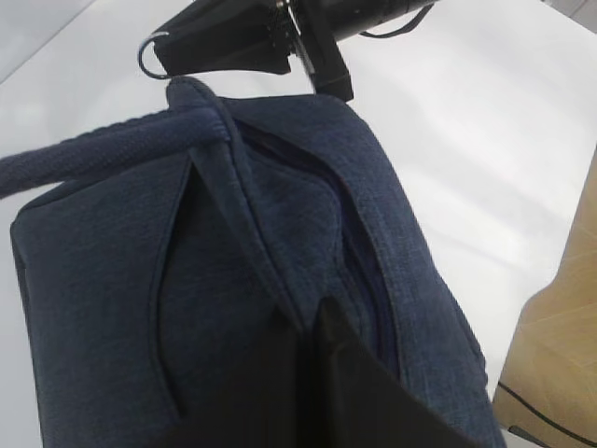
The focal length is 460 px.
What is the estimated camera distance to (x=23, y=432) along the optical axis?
0.361m

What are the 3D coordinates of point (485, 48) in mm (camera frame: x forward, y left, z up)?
(640, -258, 222)

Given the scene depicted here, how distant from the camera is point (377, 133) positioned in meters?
0.546

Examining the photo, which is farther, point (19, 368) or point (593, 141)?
point (593, 141)

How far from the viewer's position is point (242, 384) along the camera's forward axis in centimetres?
7.8

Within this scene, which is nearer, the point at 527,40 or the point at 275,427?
the point at 275,427

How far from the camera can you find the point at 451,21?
64.8 cm

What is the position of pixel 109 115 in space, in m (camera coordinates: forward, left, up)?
(0.484, 0.198, 0.098)

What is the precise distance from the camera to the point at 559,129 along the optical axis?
1.993 ft

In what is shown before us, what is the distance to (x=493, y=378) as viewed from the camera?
459 millimetres

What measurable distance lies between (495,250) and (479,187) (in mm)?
78

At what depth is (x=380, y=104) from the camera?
1.854 ft

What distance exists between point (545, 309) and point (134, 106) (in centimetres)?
138.2

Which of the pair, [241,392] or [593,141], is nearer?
[241,392]

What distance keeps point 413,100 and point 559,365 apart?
1166 mm

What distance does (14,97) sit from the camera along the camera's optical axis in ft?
1.537

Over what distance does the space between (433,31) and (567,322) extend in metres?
1.178
